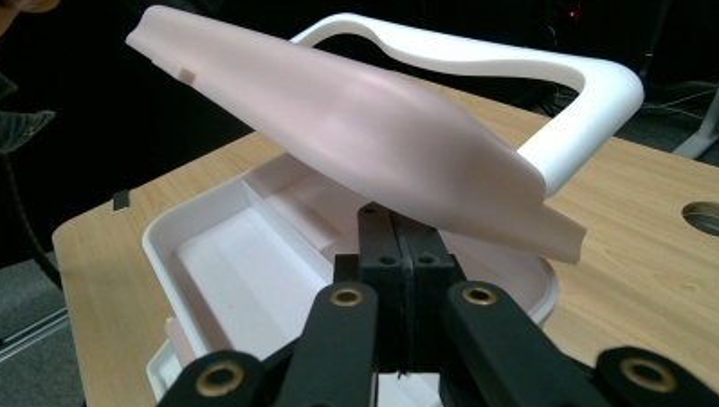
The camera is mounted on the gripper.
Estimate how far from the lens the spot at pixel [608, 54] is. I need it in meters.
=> 1.909 meters
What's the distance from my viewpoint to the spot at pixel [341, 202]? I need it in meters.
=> 0.292 meters
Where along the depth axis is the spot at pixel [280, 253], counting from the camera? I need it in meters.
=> 0.260 meters
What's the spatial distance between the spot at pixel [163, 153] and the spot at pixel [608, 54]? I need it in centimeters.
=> 204.2 centimeters
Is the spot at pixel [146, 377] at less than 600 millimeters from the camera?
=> yes
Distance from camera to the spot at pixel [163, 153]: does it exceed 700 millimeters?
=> yes
